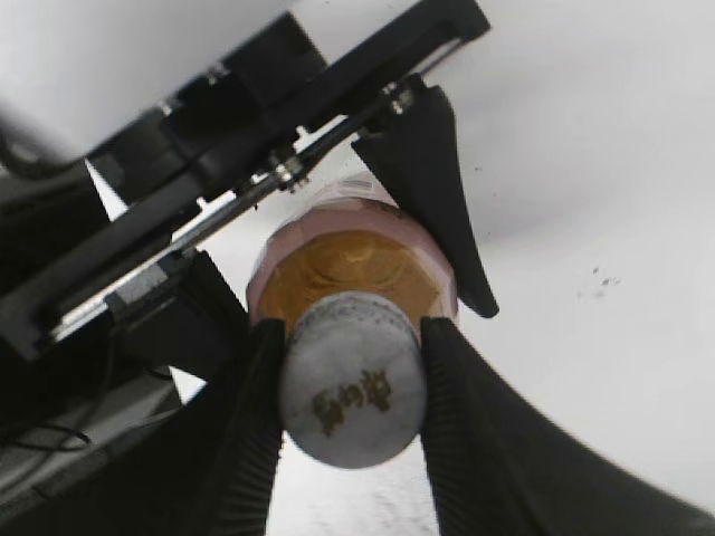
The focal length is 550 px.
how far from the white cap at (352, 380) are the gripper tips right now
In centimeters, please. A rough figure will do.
2 cm.
